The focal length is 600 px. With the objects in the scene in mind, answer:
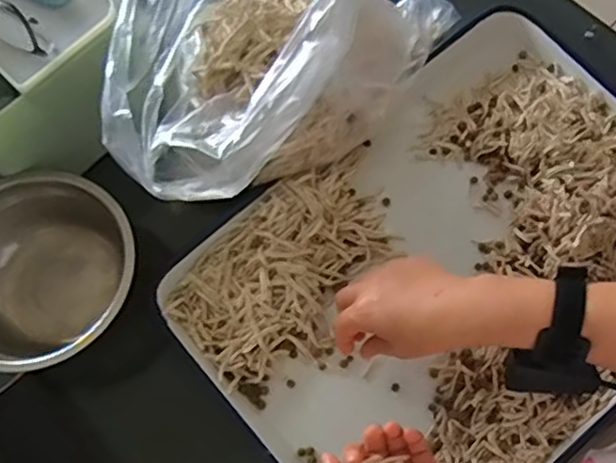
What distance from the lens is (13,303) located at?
0.604m

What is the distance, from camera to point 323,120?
551mm

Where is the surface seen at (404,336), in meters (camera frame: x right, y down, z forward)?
(0.071, 0.077, 0.433)

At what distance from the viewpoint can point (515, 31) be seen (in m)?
0.604

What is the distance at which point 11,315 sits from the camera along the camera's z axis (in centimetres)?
59.9

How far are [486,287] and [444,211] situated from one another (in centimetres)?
16.4

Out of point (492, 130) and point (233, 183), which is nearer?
point (233, 183)

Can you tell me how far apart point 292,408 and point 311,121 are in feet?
0.821

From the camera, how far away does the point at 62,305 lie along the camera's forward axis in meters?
0.621

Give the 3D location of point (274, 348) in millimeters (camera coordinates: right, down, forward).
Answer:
(-28, 104, 539)

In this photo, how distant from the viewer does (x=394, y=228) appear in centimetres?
56.3

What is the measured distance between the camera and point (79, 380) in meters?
0.581

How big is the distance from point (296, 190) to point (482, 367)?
22.7 cm

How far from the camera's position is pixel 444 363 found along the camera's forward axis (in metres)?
0.505

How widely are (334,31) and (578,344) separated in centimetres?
27.2

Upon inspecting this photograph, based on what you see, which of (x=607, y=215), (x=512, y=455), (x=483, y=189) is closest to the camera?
(x=512, y=455)

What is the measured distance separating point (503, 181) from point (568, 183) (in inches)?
2.38

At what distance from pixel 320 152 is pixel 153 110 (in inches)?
5.37

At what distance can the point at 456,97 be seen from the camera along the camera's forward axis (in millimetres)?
613

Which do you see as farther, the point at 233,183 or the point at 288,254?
the point at 288,254

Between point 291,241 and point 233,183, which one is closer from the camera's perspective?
point 233,183

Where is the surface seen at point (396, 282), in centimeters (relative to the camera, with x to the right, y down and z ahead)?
(6.7, 3.8, 44.9)

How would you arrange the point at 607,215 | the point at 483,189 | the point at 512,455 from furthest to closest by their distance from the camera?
the point at 483,189
the point at 607,215
the point at 512,455
